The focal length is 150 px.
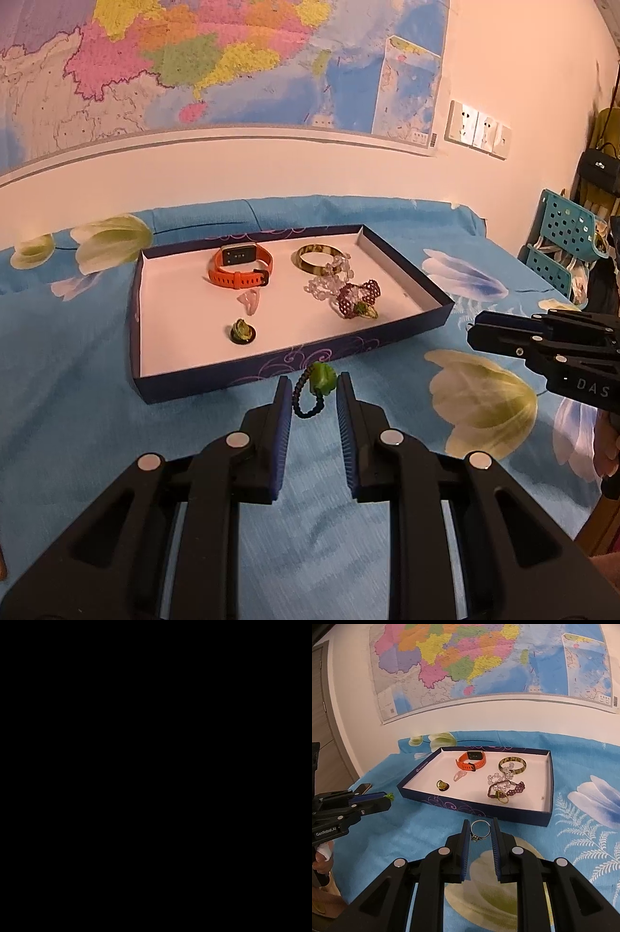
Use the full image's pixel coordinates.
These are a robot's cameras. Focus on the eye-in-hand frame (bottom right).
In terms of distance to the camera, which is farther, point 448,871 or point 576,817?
point 576,817

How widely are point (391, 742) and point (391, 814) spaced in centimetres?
54.7

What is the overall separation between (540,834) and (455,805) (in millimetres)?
138

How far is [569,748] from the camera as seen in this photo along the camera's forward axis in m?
0.307

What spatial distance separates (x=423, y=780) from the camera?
1.125 ft

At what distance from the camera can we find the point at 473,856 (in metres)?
0.167

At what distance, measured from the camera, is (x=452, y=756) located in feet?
1.345

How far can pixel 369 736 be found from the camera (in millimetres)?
771

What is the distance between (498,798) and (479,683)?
1.066 feet

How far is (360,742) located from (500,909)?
4.082 feet

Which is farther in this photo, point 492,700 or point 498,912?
point 492,700

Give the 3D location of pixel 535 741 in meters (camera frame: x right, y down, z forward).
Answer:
(0.186, -0.101, 0.354)

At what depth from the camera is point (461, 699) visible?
1.323 feet

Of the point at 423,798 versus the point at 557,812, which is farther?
the point at 423,798

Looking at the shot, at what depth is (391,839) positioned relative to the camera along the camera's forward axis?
214 mm

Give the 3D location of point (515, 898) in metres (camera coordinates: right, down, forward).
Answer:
(0.050, 0.128, 0.109)

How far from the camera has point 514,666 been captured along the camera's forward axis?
0.278 m
